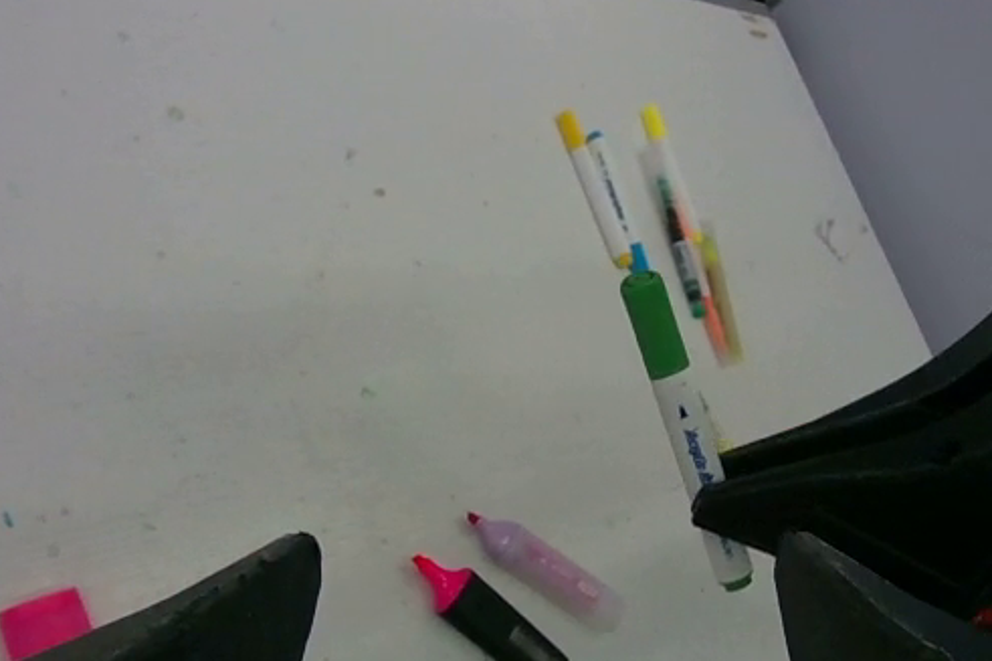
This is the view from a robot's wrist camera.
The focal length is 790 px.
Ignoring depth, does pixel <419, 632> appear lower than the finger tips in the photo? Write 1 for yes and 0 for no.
1.
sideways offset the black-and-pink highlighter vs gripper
Looks like 5.4 cm left.
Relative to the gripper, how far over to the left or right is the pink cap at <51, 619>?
Estimate: 19.1 cm left.
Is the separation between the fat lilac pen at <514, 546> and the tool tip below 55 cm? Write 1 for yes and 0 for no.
1
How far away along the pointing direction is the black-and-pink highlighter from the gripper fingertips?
The black-and-pink highlighter is 10.4 cm ahead.
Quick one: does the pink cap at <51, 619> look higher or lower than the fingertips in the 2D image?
In the 2D image, the pink cap at <51, 619> appears lower than the fingertips.
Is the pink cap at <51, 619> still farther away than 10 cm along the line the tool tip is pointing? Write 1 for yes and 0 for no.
0
